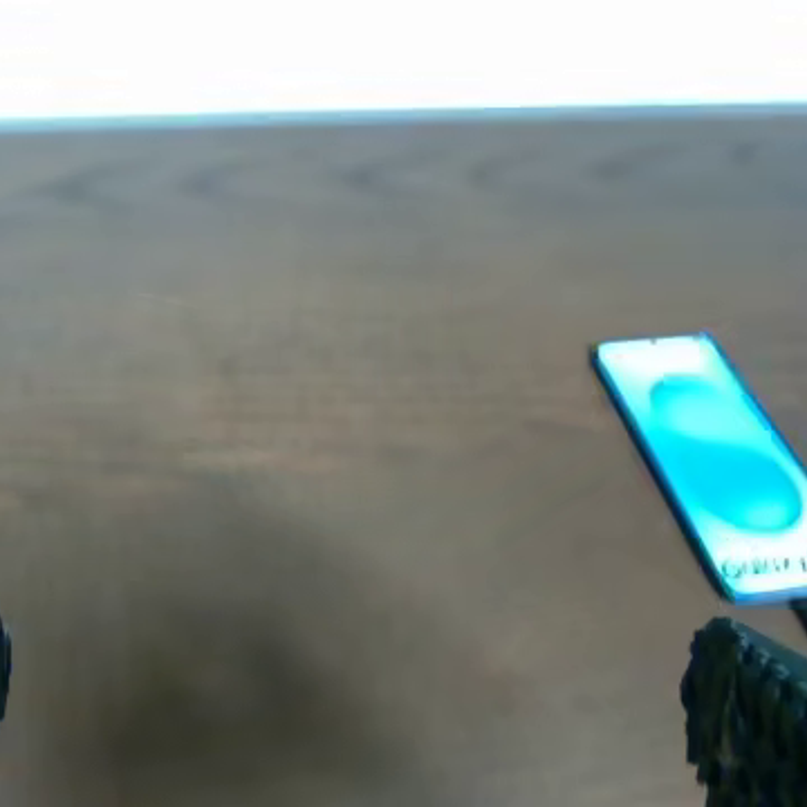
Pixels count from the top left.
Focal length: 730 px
[request] What is the projected distance from the fingertips to the phone located at (776, 548) along the approach direction (centimeters)?
[reply] 19 cm.
[request] Is the gripper more to the left than the phone located at (776, 548) is? Reply YES or NO.
[reply] YES.
